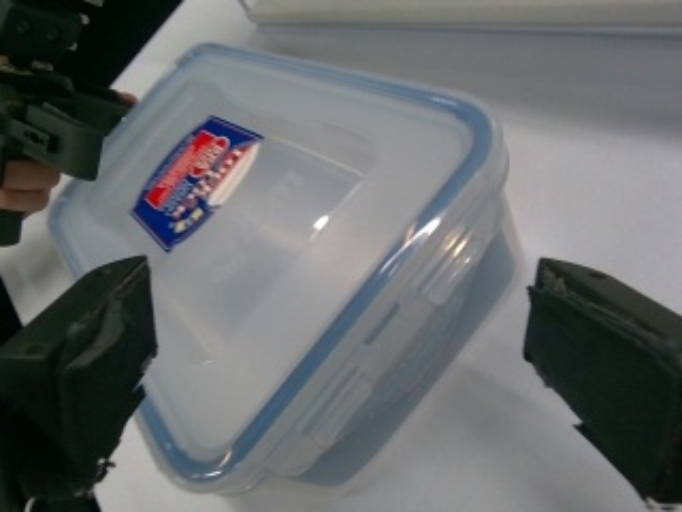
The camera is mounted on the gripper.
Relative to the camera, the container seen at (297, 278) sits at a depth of 5 inches.
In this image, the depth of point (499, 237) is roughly 7 inches.
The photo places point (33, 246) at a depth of 14 inches.
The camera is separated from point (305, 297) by 5 inches.
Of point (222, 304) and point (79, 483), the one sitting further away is point (222, 304).
